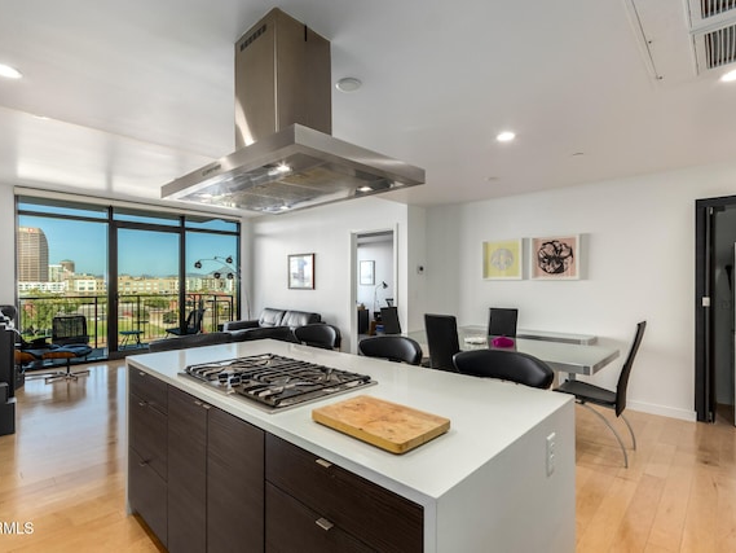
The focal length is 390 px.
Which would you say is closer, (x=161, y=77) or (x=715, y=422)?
(x=161, y=77)

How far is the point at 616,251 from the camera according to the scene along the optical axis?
433cm

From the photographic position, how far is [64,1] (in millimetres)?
1544

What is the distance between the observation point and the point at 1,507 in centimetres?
227

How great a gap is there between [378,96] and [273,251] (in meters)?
5.72

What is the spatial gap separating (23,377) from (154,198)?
3.05 metres

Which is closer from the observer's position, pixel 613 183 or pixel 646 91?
pixel 646 91

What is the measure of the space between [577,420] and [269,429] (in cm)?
364

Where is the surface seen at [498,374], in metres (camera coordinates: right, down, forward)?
(0.71, 0.54, 2.16)

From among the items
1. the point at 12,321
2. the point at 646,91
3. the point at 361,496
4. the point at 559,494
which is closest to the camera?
the point at 361,496

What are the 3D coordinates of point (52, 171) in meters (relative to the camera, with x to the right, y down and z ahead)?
(-3.86, -1.28, 4.60)

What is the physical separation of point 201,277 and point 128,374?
18.1 feet

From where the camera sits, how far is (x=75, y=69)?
204cm

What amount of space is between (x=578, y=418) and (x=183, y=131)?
4.44m

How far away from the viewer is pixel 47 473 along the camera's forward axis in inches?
105

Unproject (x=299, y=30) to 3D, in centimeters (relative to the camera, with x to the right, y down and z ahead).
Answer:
(-31, -110, 172)

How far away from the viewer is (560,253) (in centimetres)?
469

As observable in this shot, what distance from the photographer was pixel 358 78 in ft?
7.18

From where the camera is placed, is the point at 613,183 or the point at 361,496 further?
the point at 613,183

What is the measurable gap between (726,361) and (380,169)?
15.8ft

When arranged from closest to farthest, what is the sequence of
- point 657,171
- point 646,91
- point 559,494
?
point 559,494 → point 646,91 → point 657,171

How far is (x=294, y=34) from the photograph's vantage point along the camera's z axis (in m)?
1.71

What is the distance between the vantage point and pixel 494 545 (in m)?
1.07
